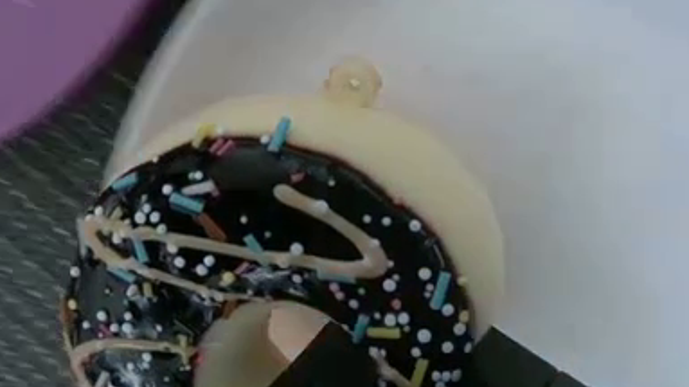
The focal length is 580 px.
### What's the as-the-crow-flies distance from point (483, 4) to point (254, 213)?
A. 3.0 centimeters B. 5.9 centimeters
B

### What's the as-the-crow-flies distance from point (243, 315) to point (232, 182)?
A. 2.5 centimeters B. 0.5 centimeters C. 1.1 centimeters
A

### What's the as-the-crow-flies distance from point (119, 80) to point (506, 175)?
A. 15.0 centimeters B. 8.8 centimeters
B

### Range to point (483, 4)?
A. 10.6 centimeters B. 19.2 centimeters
A

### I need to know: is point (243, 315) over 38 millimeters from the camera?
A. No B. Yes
B

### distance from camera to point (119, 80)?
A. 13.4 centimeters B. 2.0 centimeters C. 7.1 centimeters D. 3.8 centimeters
A

